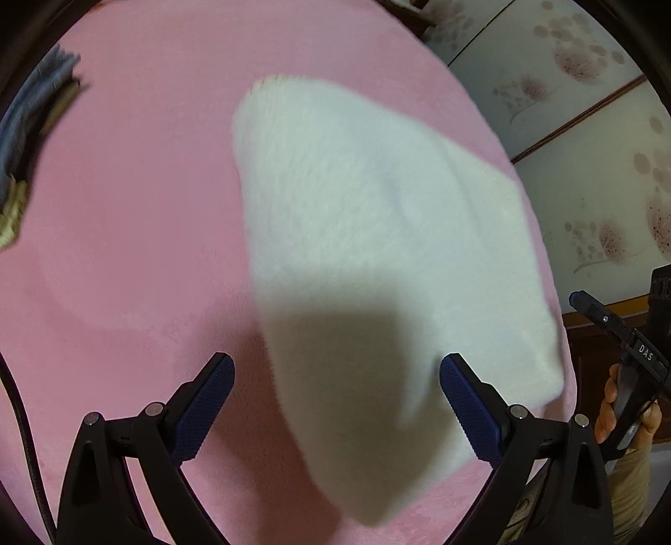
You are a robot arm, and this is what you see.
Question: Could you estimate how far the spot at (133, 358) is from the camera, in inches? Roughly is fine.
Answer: Close to 5 inches.

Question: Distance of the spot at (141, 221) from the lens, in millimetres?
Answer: That's 139 millimetres.

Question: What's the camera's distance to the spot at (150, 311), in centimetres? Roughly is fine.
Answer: 13 centimetres.

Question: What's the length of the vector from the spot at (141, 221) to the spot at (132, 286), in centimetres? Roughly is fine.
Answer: Around 5 centimetres, point to point.

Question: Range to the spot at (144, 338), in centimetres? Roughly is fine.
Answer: Looks like 12 centimetres.

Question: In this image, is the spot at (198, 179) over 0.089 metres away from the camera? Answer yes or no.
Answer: yes

